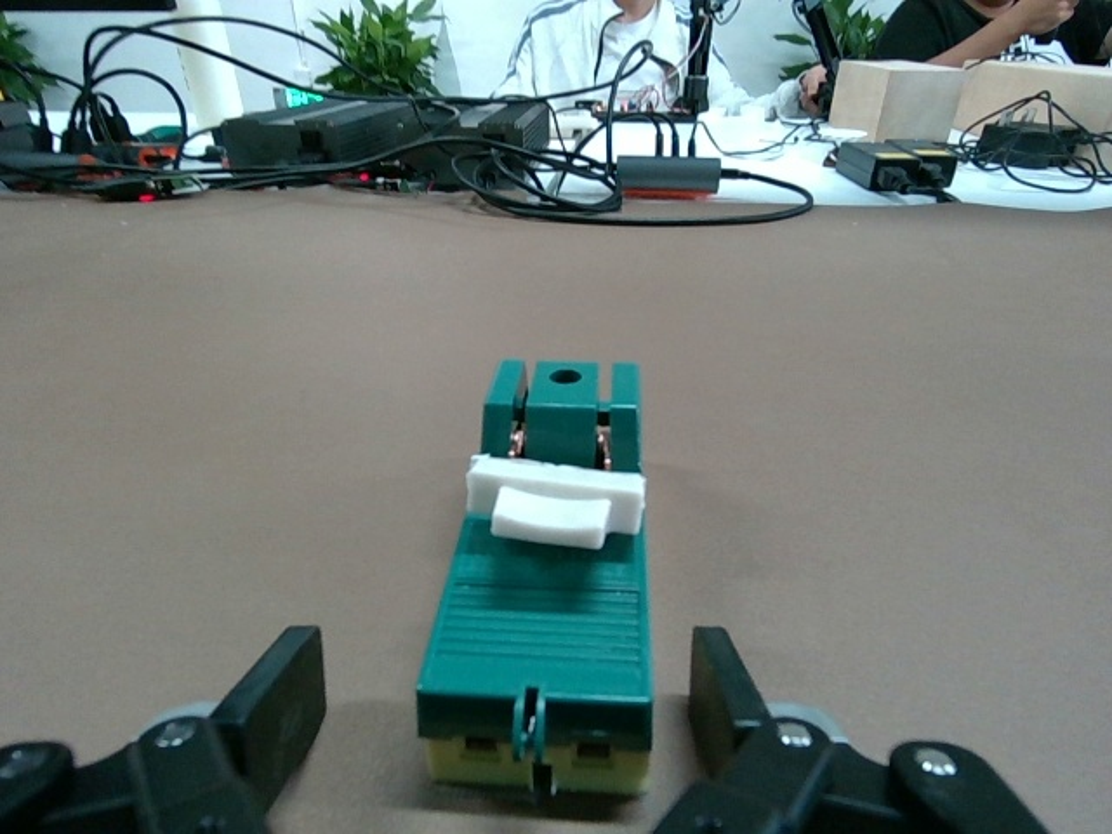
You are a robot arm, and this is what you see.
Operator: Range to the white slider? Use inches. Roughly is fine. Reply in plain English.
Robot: The estimated depth of the white slider from the camera is 5 in.
